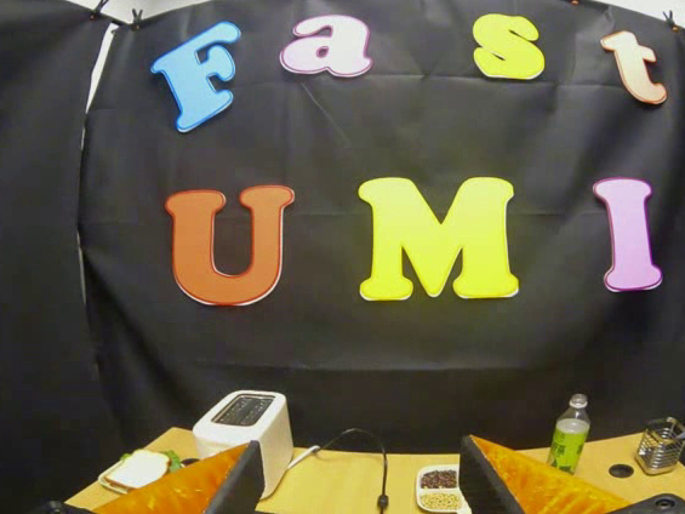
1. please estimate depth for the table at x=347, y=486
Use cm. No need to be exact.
The table at x=347, y=486 lies at roughly 55 centimetres from the camera.
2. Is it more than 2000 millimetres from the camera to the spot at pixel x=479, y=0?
No
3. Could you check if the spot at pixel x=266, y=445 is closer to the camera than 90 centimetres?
Yes
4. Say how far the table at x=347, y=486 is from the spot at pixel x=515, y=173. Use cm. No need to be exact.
Measured in 3D, the distance from the table at x=347, y=486 to the spot at pixel x=515, y=173 is 75 centimetres.
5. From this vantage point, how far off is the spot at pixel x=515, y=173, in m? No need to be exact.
In camera coordinates, the spot at pixel x=515, y=173 has a depth of 0.73 metres.
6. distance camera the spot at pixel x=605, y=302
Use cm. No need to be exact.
From the lens, the spot at pixel x=605, y=302 is about 69 centimetres away.
